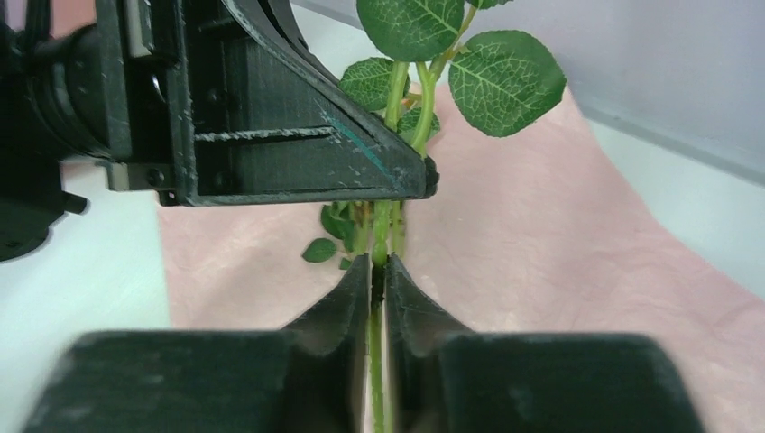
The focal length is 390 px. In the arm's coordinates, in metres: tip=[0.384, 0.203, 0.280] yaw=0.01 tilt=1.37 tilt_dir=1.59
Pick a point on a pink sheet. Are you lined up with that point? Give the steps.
Pink sheet: at (543, 253)
Where the gripper would land if lowered straight down: (396, 359)
Offset right in the picture: about 0.161 m
Offset up in the picture: about 0.105 m
Picture right, in the arm's axes = (cos(yaw), sin(yaw)) = (cos(0.01), sin(0.01)) = (1.000, 0.010)
Picture up, in the arm's axes = (-sin(yaw), cos(yaw)) = (-0.010, 1.000)
Move = offset right * picture right + offset up * picture up = 0.161 * (1.000, 0.010) + 0.105 * (-0.010, 1.000) = (0.160, 0.107) m
Goal = tip + move = (0.384, 0.203) + (0.160, 0.107) = (0.544, 0.310) m
Distance to move = sqrt(0.160^2 + 0.107^2) = 0.192 m
Lined up (within 0.02 m)? 0.192 >= 0.02, so no
